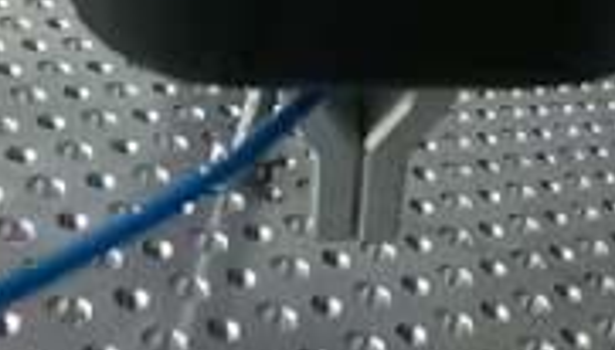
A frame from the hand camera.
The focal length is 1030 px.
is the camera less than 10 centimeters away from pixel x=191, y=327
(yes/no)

No

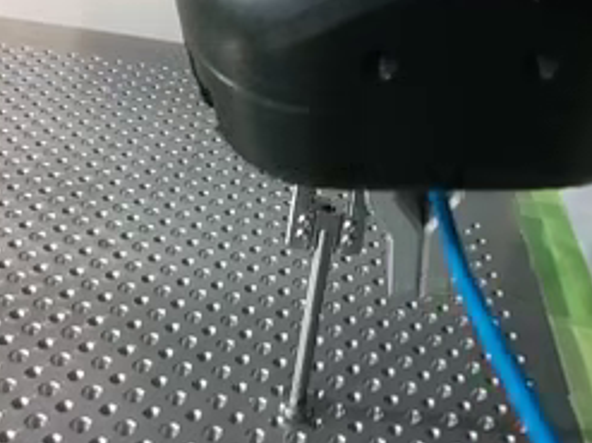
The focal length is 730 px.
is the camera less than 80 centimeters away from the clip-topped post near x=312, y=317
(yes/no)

Yes

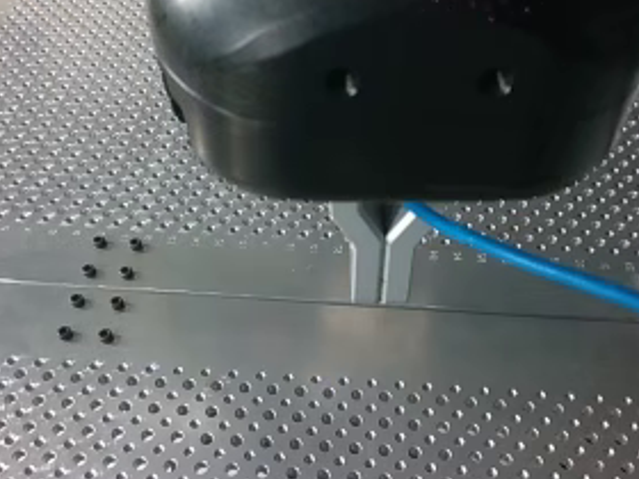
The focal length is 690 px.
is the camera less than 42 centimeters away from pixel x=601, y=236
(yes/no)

No

